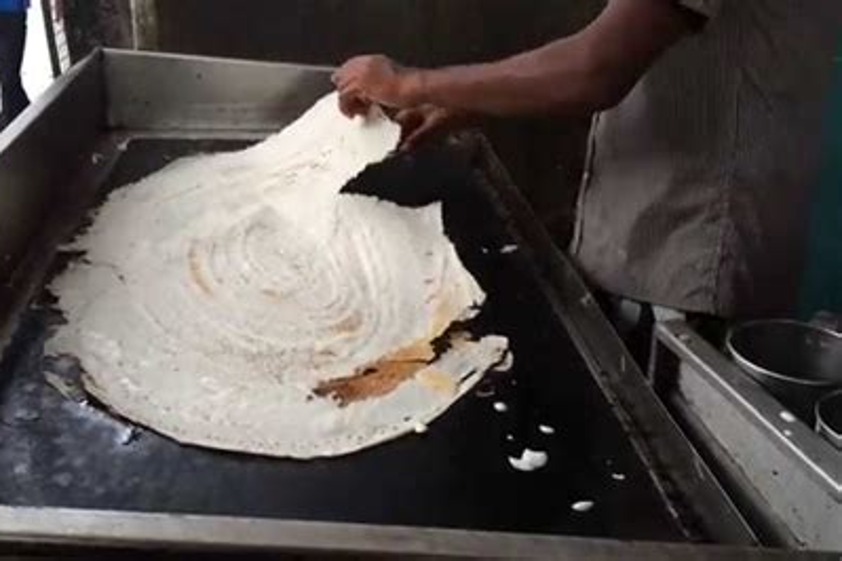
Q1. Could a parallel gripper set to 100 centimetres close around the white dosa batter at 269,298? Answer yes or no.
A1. Yes.

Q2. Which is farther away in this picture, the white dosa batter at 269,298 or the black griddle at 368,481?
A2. The white dosa batter.

